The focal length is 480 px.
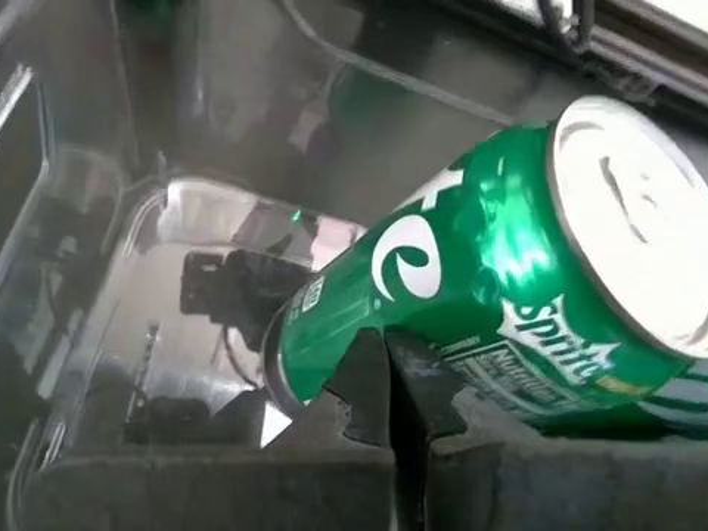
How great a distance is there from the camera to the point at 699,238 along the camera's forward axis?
98mm

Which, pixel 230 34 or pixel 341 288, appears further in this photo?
pixel 230 34

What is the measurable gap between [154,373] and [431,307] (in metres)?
0.117

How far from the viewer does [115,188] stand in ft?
0.616

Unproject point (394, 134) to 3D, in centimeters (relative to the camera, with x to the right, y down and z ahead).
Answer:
(2.1, -6.7, 24.6)

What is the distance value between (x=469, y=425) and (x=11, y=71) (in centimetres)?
22.4

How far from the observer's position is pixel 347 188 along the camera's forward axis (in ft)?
0.737

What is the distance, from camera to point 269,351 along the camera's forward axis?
0.178m

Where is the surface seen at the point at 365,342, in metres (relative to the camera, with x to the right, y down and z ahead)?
(0.002, 0.015, 0.093)

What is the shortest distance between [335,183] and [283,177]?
0.025m

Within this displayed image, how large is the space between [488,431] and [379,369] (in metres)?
0.025

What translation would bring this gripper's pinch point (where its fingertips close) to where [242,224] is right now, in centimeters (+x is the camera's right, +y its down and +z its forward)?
(-5.2, -3.6, 9.1)

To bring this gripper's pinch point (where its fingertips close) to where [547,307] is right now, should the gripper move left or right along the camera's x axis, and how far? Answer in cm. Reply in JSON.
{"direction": "right", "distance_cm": 2.9}

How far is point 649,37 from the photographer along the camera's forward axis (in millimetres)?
331

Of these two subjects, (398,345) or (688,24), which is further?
(688,24)

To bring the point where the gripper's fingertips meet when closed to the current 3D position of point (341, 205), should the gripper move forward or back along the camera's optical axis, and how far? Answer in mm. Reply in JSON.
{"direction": "forward", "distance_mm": 110}

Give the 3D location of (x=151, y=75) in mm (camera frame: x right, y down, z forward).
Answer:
(-92, -86, 209)

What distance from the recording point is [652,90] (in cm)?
31.6

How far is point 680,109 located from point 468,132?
16.9 centimetres

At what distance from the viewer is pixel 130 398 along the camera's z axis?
0.164 m

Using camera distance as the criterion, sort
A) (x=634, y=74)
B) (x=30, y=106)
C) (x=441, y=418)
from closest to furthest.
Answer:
(x=441, y=418), (x=30, y=106), (x=634, y=74)

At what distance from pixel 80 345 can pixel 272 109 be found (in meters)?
0.133

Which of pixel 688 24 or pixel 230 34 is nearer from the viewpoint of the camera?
pixel 230 34

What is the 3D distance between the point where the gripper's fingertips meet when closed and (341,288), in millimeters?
25

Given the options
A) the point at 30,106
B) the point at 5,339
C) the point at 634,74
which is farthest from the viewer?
the point at 634,74

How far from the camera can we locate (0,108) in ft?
0.595

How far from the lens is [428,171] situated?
0.798 feet
